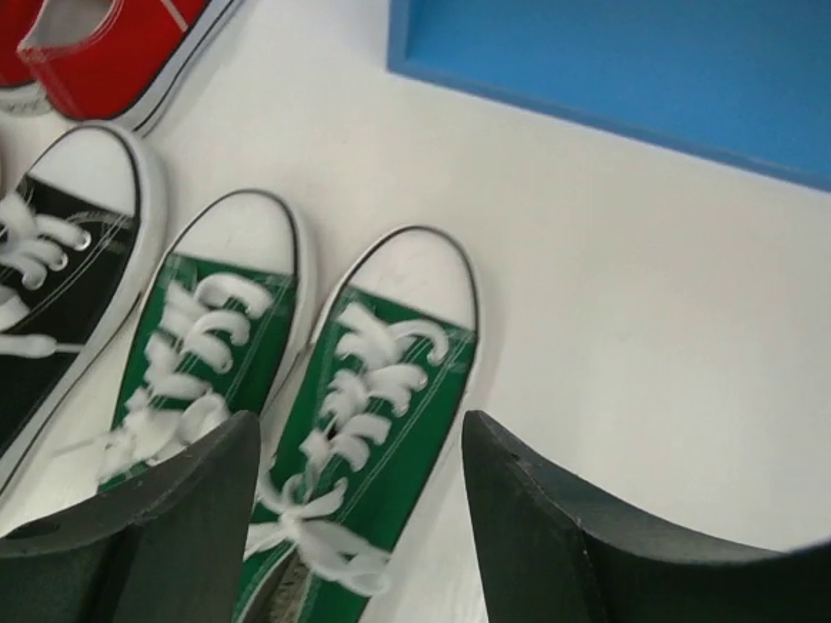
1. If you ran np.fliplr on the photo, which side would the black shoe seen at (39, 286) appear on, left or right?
Right
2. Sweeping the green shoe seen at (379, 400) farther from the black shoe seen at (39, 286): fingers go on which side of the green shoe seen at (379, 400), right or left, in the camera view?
Left
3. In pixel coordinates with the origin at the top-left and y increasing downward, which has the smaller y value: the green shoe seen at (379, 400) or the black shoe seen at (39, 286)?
The black shoe
